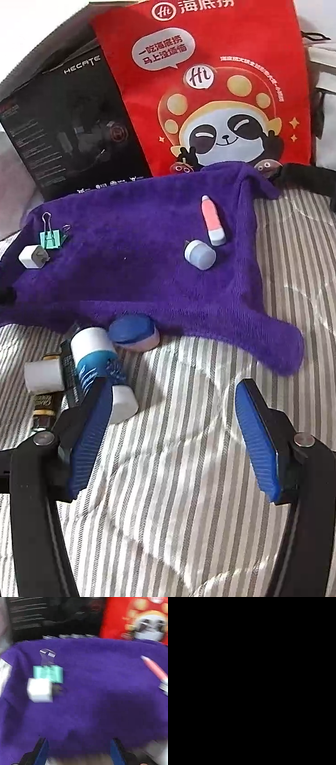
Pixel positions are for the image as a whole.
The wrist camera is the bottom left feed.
Q: How far is pixel [43, 703] from the cloth at [93, 706]? Roughly is fine.
A: The distance of pixel [43, 703] from the cloth at [93, 706] is about 7 cm.
Q: Compute the norm of the vector from pixel [26, 644] to pixel [21, 706]. Roughly is fine.
A: The direct distance between pixel [26, 644] and pixel [21, 706] works out to 13 cm.
Q: How far does the cloth at [93, 706] lie from the point of view of this shot? Roughly is fine.
A: The cloth at [93, 706] sits 20 cm from the camera.
Q: Quick one: depth of pixel [43, 703]? Roughly is fine.
A: The z-distance from the camera to pixel [43, 703] is 20 cm.
Q: is pixel [54, 719] closer than 30 cm to the camera
Return a boolean.
A: True
